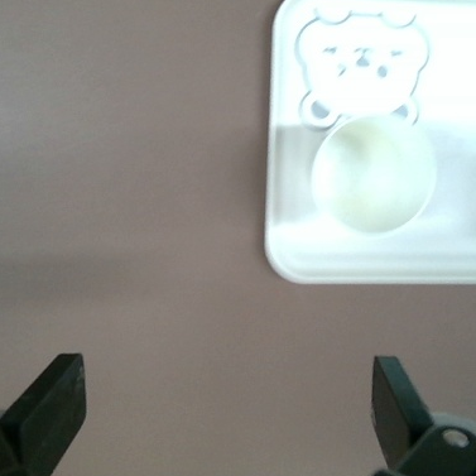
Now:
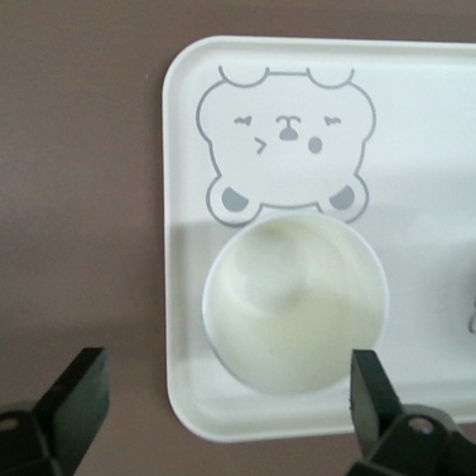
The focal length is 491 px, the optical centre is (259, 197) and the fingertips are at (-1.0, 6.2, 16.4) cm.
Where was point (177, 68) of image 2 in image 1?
[284, 8]
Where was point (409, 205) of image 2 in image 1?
[449, 121]
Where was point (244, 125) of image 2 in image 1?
[330, 54]
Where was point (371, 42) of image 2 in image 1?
out of view
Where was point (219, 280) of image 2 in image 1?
[309, 167]
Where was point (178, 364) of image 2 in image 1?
[273, 227]
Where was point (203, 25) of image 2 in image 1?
out of view
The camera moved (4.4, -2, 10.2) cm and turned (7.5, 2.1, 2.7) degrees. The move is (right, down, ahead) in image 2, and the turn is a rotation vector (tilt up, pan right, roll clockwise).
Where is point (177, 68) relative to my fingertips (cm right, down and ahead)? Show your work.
Same point in image 1: (284, 8)
Lens distortion: small
Corrected for the turn = (284, 8) rotated by (-7.5, -2.1, -2.7) degrees = (258, 78)
Disparity in x = 258 - 177 = 81 px
Pixels from centre = 258 - 259 = -1 px
Depth = (focal length * move right - pixels from centre * move ahead) / disparity = (491 * 4.4 - (-1) * 10.2) / 81 = (2160.4 - (-10.2)) / 81 = 2170.6 / 81 = 26.8 cm
Right of the camera = (x - centre x) * depth / focal length = (177 - 259) * 26.8 / 491 = -4.5 cm
Down from the camera = (y - centre y) * depth / focal length = (68 - 197) * 26.8 / 491 = -7.0 cm
Offset = (right, down, depth) - fingertips = (-4.5, -7.0, 26.8) - (-1.0, 6.2, 16.4) = (-3.5, -13.2, 10.4) cm
Between the fingers? no
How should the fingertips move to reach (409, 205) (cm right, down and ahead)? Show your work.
Same point in image 1: (449, 121)
Lens distortion: small
Corrected for the turn = (449, 121) rotated by (-7.5, -2.1, -2.7) degrees = (424, 178)
Disparity in y = 178 - 205 = -27 px
Pixels from centre = 178 - 197 = -19 px
Depth = (focal length * move down - pixels from centre * move ahead) / disparity = (491 * (-2) - (-19) * 10.2) / (-27) = (-982 - (-193.8)) / (-27) = -788.2 / (-27) = 29.2 cm
Right of the camera = (x - centre x) * depth / focal length = (409 - 259) * 29.2 / 491 = 8.9 cm
Down from the camera = (y - centre y) * depth / focal length = (205 - 197) * 29.2 / 491 = 0.5 cm
Offset = (right, down, depth) - fingertips = (8.9, 0.5, 29.2) - (-1.0, 6.2, 16.4) = (9.9, -5.7, 12.8) cm
Between the fingers? no
